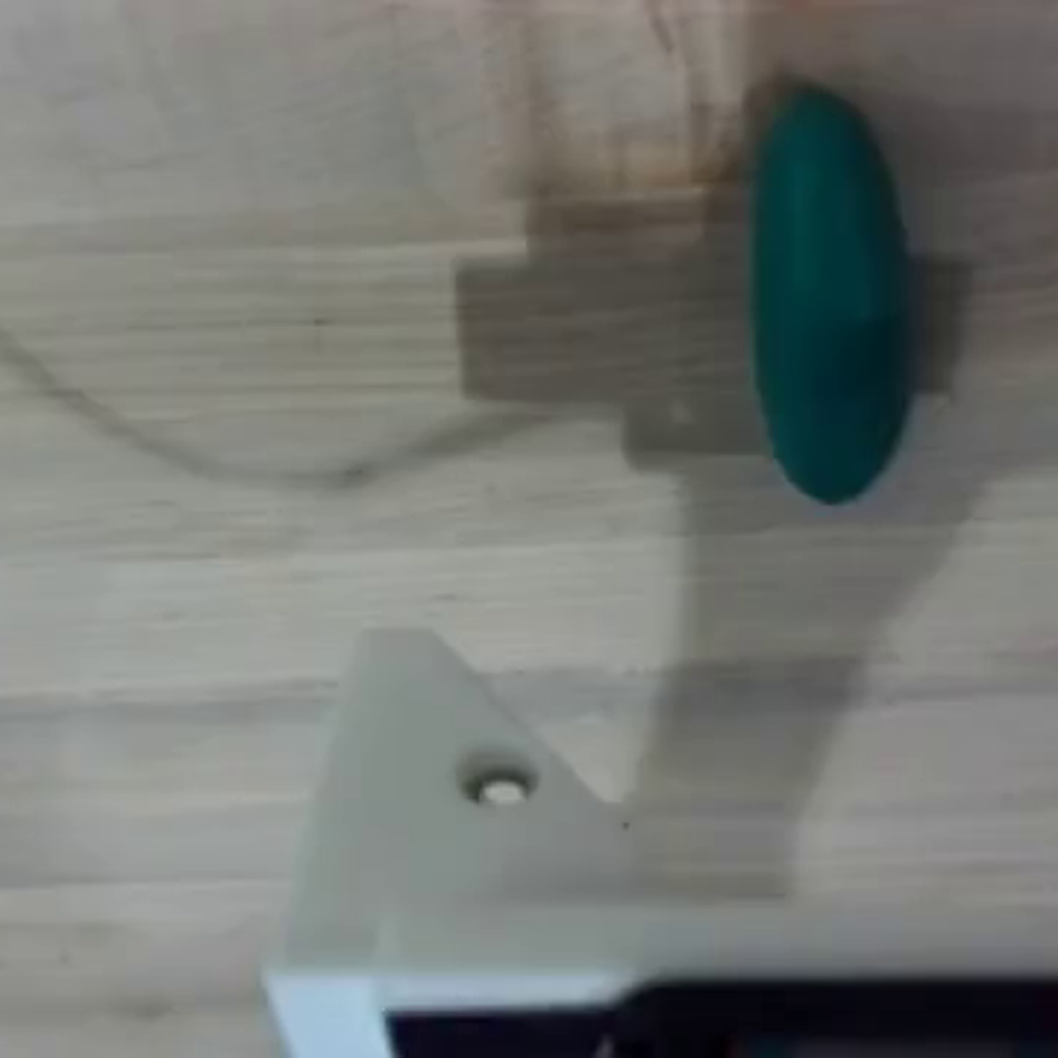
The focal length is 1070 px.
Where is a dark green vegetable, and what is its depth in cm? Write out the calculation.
Pixel: (830, 286)
Opposite edges: (823, 88), (839, 502)
Size in pixels = sqrt((839 - 823)^2 + (502 - 88)^2) = 414 px
Actual size ≈ 8.6 cm
Distance from the camera = focal length * actual size / size in pixels = 1070 * 8.6 / 414 = 22.2 cm
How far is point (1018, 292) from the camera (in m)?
0.245
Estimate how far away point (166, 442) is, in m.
0.263
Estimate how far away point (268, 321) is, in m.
0.248
